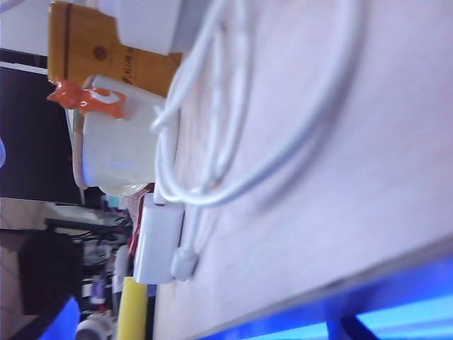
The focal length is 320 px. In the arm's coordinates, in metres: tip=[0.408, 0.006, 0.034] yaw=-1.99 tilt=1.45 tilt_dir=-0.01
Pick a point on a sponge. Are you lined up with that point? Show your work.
Sponge: at (131, 311)
Spot straight below the gripper: (230, 297)
Gap right in the image ≈ -0.241 m
Gap up in the image ≈ 0.037 m (measured in the arm's xy plane; from this camera angle, the point appears below the landing spot)
Image right, in the arm's axes = (cos(yaw), sin(yaw)) = (cos(-1.99), sin(-1.99)) = (-0.407, -0.913)
Image up, in the arm's axes = (-sin(yaw), cos(yaw)) = (0.913, -0.407)
Move = gap right · image right + gap up · image up = -0.241 · (-0.407, -0.913) + 0.037 · (0.913, -0.407) = (0.132, 0.205) m
New position = tip + move = (0.408, 0.006) + (0.132, 0.205) = (0.540, 0.211) m
Distance to move = √(0.132² + 0.205²) = 0.244 m
Lined up (within 0.02 m)? 0.244 ≥ 0.02, so no
